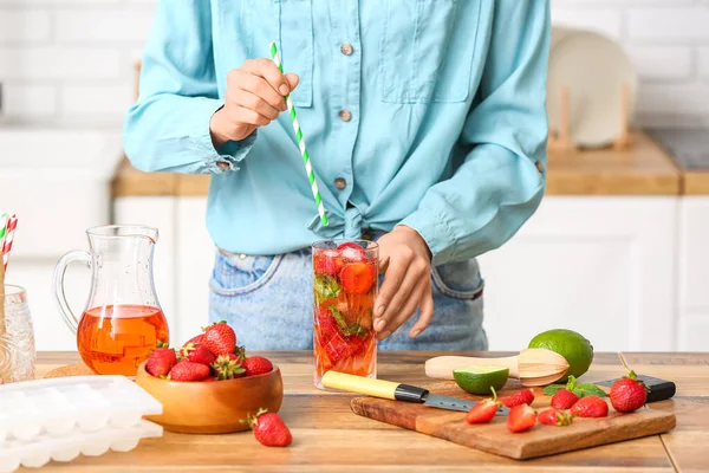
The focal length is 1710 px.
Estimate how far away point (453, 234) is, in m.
2.080
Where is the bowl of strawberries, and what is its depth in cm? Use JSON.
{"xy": [210, 383], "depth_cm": 169.9}
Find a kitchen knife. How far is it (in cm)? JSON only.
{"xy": [396, 393], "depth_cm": 178.4}
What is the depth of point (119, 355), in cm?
185.2
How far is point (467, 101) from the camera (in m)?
2.197
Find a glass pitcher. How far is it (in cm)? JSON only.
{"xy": [116, 299], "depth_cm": 186.0}
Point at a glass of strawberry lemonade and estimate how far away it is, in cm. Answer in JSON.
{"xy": [344, 308], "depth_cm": 184.8}
